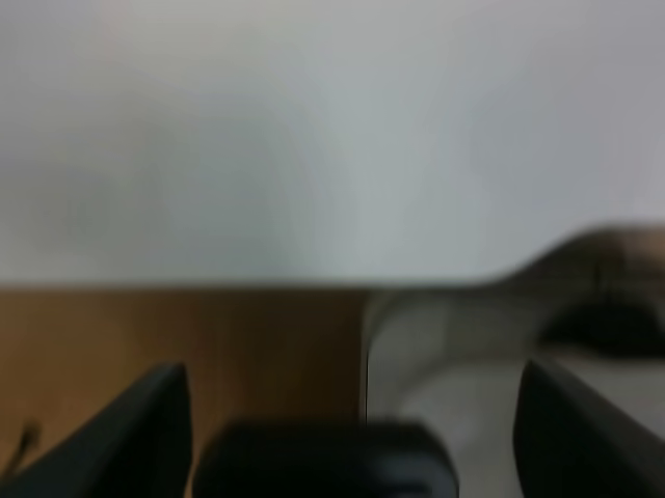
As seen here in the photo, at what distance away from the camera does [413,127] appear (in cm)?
23.4

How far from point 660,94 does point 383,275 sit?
0.398 feet

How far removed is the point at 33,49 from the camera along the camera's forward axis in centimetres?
22.8

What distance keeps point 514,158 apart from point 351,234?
0.221 ft

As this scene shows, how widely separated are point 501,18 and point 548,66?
2.5 cm

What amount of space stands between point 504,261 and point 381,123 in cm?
7.1

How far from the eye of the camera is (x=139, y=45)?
228mm

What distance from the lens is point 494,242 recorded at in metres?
0.243

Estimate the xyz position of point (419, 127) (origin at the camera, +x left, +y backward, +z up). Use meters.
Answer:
(-0.033, -0.234, 0.044)

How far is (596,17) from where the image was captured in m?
0.228

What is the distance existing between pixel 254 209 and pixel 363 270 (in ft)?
0.157

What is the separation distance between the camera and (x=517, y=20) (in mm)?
228

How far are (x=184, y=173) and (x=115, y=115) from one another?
0.032 meters

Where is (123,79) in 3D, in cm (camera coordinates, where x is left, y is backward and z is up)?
(7.5, -23.0, 6.0)

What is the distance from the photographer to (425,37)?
22.8 centimetres

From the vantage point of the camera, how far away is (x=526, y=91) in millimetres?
233

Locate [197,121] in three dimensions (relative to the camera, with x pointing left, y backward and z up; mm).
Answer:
(48, -231, 45)

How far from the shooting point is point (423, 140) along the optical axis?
23.5 centimetres
